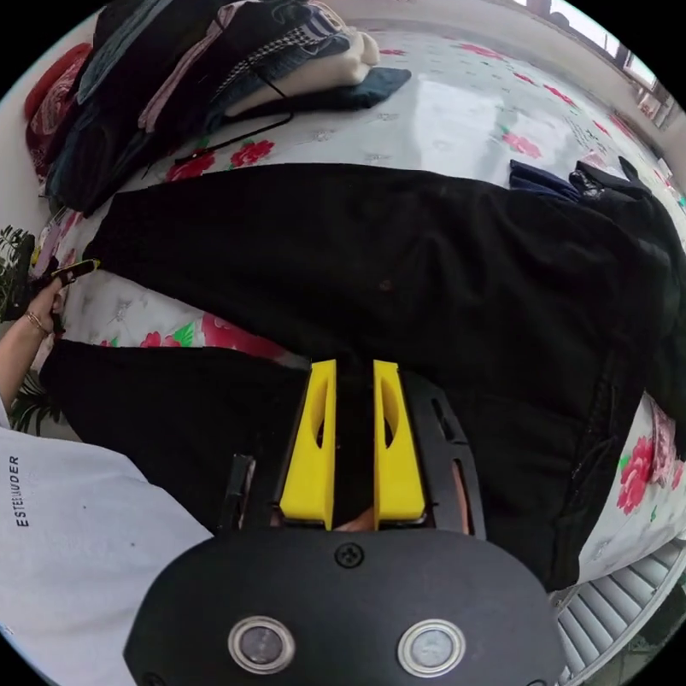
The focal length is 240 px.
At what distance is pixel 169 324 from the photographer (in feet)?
0.965

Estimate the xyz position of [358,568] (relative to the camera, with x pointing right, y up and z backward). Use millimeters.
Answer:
(3, -48, -36)

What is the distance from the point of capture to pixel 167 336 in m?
0.291

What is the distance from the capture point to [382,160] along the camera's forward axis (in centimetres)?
30.3

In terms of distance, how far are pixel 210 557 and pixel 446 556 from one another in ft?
0.179

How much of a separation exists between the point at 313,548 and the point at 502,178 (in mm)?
456

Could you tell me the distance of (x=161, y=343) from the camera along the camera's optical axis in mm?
289

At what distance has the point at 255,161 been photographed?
0.340m

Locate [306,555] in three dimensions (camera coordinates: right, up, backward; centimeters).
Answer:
(-0.8, -4.7, -3.9)

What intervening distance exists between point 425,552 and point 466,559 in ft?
0.034

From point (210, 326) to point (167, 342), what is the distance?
0.082m

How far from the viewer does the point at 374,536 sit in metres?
0.043

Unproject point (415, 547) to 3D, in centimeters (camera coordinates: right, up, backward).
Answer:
(1.7, -4.6, -4.0)

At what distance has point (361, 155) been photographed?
0.310 m

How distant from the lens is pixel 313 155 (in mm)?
323

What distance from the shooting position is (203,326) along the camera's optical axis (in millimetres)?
283
